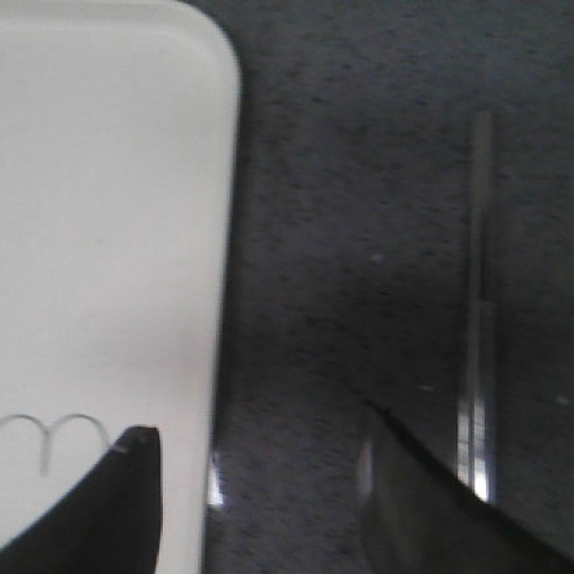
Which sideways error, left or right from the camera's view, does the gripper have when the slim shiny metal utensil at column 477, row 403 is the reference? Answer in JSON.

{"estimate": "left"}

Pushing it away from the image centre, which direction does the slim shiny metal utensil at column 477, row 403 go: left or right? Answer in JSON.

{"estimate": "right"}

